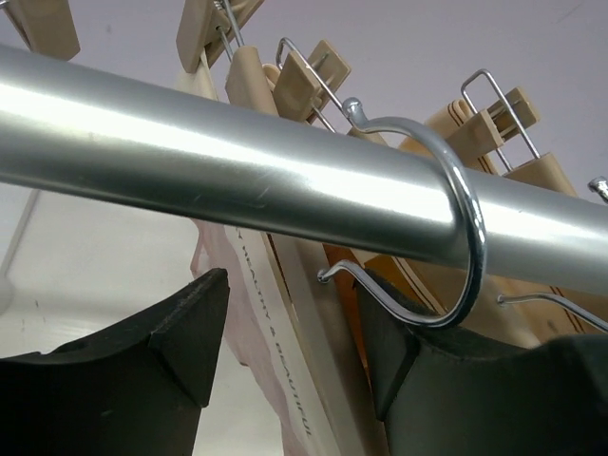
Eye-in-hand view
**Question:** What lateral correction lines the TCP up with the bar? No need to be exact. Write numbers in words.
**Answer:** Twenty-five millimetres left.

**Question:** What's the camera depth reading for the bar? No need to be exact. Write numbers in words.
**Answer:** Fifty-one millimetres.

